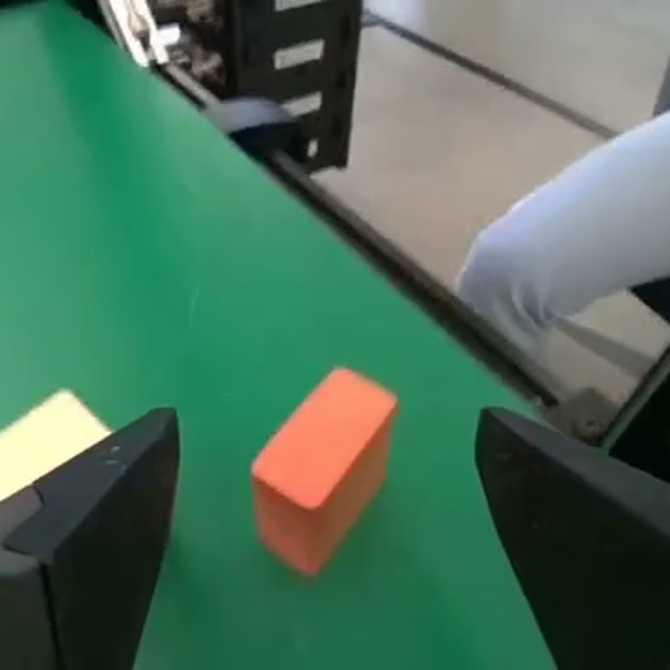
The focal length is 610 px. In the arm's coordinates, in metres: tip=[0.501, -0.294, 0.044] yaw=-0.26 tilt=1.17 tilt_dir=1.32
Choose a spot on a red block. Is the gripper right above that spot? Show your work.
Red block: at (322, 464)
Spot straight below the gripper: (326, 455)
Offset right in the picture ≈ -0.001 m
Offset up in the picture ≈ -0.002 m
Picture right, in the arm's axes = (cos(yaw), sin(yaw)) = (cos(-0.26), sin(-0.26)) = (0.966, -0.257)
Picture up, in the arm's axes = (-sin(yaw), cos(yaw)) = (0.257, 0.966)
Move = offset right × picture right + offset up × picture up = -0.001 × (0.966, -0.257) + (-0.002) × (0.257, 0.966) = (-0.001, -0.002) m
Goal = tip + move = (0.501, -0.294) + (-0.001, -0.002) = (0.500, -0.296) m
Distance to move = √((-0.001)² + (-0.002)²) = 0.002 m
Lined up (within 0.02 m)? 0.002 < 0.02, so yes
